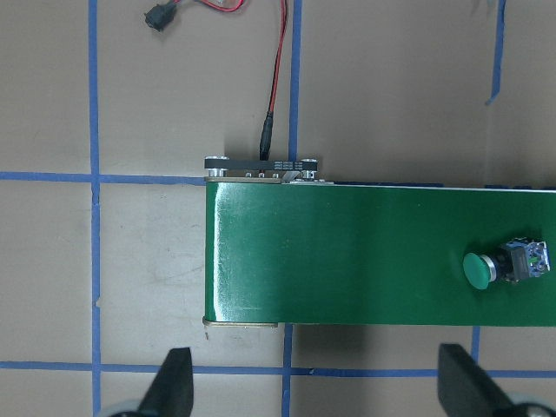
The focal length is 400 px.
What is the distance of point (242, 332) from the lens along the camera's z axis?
51.0 cm

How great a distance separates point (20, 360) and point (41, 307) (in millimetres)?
76

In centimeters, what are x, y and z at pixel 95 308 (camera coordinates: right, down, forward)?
(-23.2, 12.3, 50.3)

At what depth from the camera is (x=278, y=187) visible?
42.0 cm

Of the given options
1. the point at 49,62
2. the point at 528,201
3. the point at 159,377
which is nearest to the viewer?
the point at 159,377

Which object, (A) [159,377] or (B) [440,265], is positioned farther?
(B) [440,265]

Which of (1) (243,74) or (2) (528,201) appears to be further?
(1) (243,74)

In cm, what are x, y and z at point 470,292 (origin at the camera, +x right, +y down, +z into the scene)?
(20.4, 8.8, 43.3)

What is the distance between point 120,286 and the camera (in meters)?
0.502

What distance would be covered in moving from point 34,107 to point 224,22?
9.81 inches

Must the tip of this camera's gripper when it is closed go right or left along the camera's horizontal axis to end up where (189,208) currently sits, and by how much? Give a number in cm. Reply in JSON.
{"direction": "left", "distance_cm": 12.4}

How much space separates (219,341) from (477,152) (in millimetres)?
399

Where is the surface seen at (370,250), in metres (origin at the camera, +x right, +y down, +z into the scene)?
(0.095, 0.043, 0.426)

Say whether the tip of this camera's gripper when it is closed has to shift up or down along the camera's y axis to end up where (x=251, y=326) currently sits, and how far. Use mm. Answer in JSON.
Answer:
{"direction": "down", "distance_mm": 67}

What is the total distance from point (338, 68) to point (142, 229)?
30.8 centimetres

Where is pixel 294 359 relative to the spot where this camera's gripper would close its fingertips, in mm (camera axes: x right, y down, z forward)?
(6, 133, 354)

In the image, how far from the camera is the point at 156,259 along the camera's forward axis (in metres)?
0.500

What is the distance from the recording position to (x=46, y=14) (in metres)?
0.472

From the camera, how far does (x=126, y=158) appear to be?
0.488 meters

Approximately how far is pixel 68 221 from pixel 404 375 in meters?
0.465

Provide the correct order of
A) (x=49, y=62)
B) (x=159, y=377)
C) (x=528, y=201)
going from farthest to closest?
(x=49, y=62)
(x=528, y=201)
(x=159, y=377)

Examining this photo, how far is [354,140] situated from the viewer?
49.2 centimetres

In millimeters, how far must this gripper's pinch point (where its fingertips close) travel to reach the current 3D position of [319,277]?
269

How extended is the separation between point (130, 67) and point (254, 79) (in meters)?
0.147

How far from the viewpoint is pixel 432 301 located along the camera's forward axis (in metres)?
0.432

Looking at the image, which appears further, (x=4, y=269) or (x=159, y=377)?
(x=4, y=269)

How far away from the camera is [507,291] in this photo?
434mm
